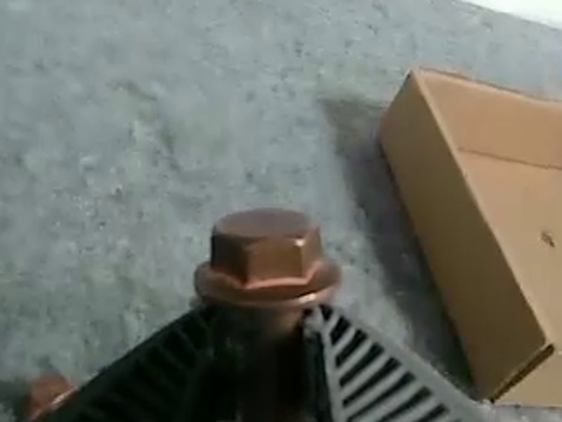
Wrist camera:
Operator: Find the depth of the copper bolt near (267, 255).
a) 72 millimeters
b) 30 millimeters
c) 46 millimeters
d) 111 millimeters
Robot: d
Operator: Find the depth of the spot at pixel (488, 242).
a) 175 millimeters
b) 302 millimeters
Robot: b
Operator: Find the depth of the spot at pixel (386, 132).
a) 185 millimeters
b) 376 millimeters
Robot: b
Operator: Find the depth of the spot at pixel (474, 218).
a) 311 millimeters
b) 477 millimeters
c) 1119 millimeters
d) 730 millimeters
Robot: a
